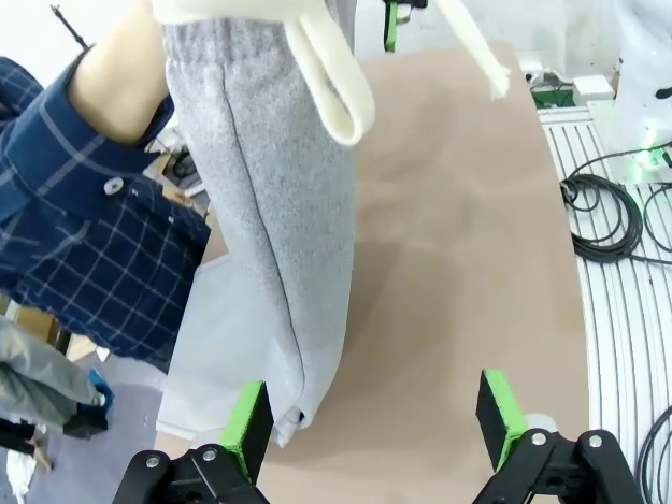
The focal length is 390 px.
[request] the spot seen at [473, 243] or the spot at [239, 174] nearer to camera
[reply] spot at [239, 174]
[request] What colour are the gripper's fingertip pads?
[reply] The fingertip pads are bright green and black.
[request] What is the Euclidean distance between the spot seen at [473, 243] and the spot at [61, 46]? Give it in mm. Just the number.
[reply] 2365
[request] Is the spot at [380, 65] at less than 500 mm from the camera? True or false?
[reply] false
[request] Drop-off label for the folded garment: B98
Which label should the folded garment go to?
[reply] B98
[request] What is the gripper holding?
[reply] Nothing
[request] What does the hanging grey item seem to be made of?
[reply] Soft fabric
